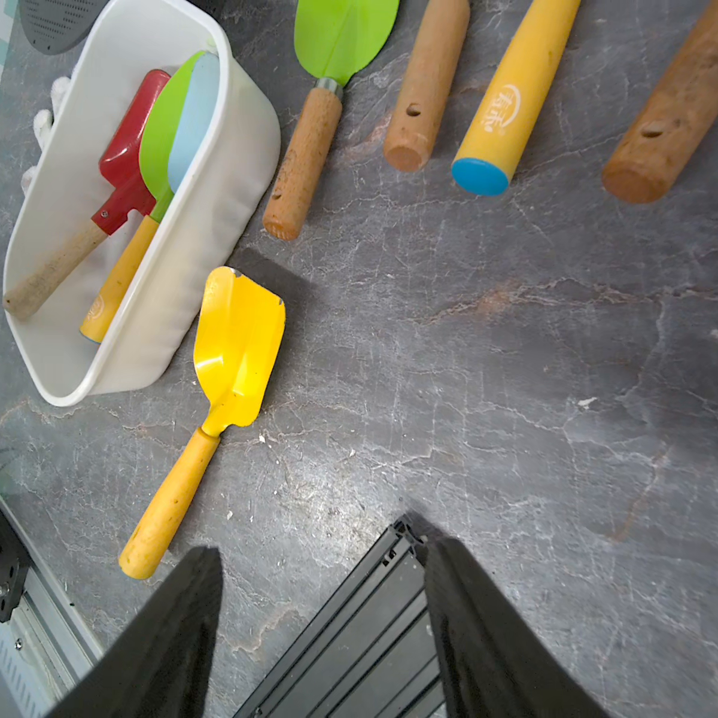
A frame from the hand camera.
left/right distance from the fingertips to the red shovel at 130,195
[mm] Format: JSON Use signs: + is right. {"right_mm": -158}
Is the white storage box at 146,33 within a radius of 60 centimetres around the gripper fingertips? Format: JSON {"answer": true}
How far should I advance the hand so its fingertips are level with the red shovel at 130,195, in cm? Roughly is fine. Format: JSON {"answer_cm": 28}
